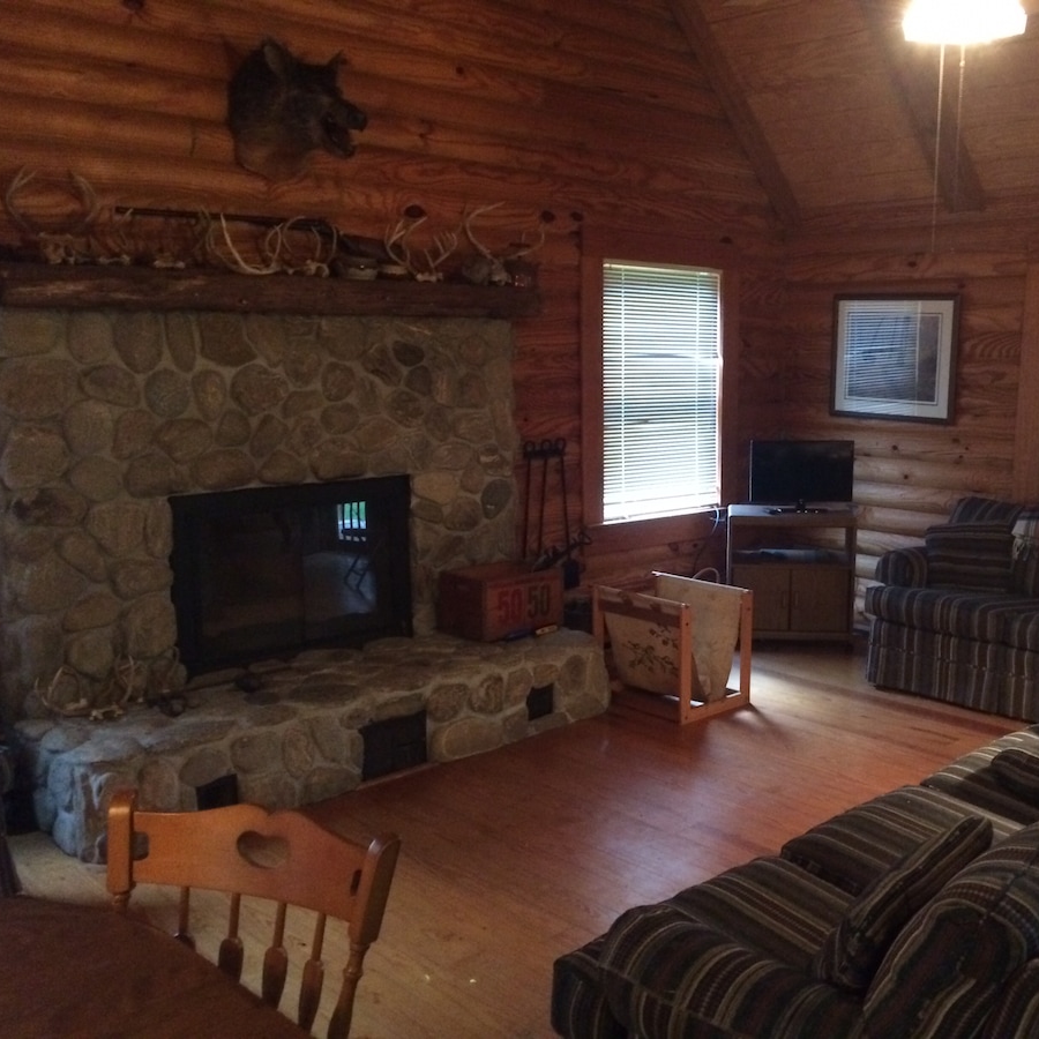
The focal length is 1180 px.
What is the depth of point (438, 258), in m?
4.926
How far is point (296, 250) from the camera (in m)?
4.396
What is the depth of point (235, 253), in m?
4.172
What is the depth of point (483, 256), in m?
4.961
